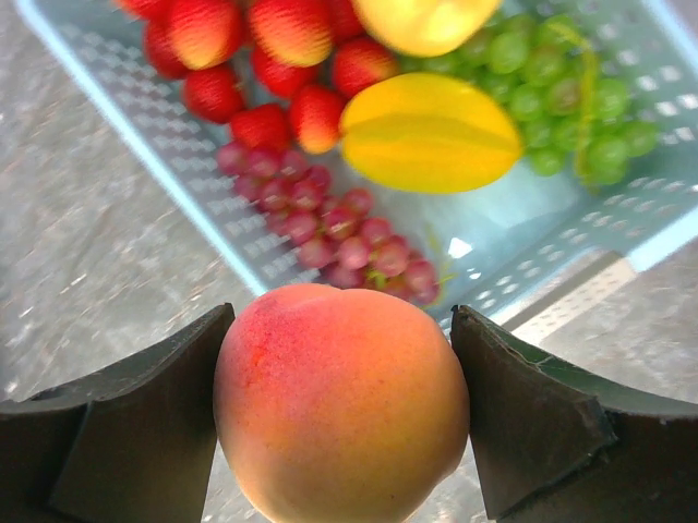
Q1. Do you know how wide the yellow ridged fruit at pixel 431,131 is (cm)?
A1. around 6.1 cm

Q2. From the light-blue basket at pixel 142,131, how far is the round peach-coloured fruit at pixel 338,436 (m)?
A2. around 0.191 m

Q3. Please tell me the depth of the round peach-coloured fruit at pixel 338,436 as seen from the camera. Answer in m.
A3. around 0.091 m

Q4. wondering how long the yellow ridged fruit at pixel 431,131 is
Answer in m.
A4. around 0.094 m

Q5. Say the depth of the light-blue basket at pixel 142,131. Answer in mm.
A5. around 214 mm

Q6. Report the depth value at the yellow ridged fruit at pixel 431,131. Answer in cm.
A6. around 21.6 cm

